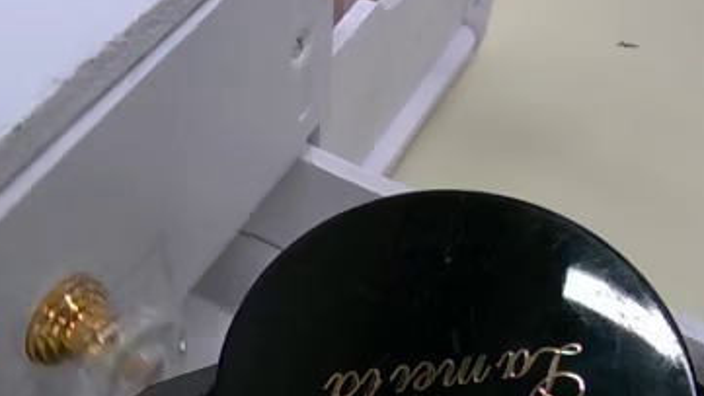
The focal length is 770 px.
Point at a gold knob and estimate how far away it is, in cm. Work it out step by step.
Position in the image: (73, 316)
Edge pixels: (35, 361), (106, 290)
Size in the image = sqrt((106 - 35)**2 + (361 - 290)**2) = 100 px
Real size ~ 1.4 cm
Depth = focal length * real size / size in the image = 770 * 1.4 / 100 = 10.8 cm
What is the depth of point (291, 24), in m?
0.13
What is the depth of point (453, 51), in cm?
25.4
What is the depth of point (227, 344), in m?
0.08
